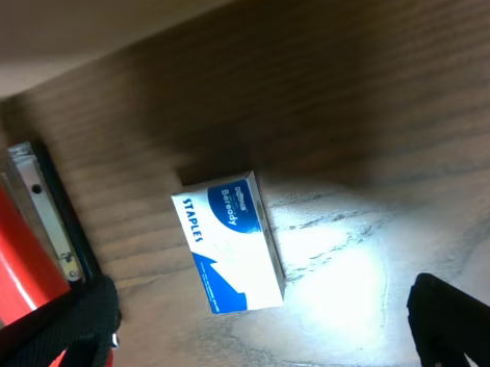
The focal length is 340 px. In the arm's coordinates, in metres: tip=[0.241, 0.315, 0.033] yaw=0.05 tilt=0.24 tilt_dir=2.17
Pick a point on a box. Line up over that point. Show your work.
Box: pixel (217, 206)
Spot straight below the gripper: (270, 256)
Error right in the image ≈ -0.019 m
Error up in the image ≈ 0.018 m
Image right, in the arm's axes = (cos(yaw), sin(yaw)) = (cos(0.05), sin(0.05)) = (0.999, 0.050)
Image up, in the arm's axes = (-sin(yaw), cos(yaw)) = (-0.050, 0.999)
Move = error right × image right + error up × image up = -0.019 × (0.999, 0.050) + 0.018 × (-0.050, 0.999) = (-0.020, 0.017) m
Target = tip + move = (0.241, 0.315) + (-0.020, 0.017) = (0.221, 0.332) m
Length of the move = √((-0.020)² + 0.017²) = 0.026 m
Lined up to begin with (within 0.02 m)? 0.026 ≥ 0.02, so no
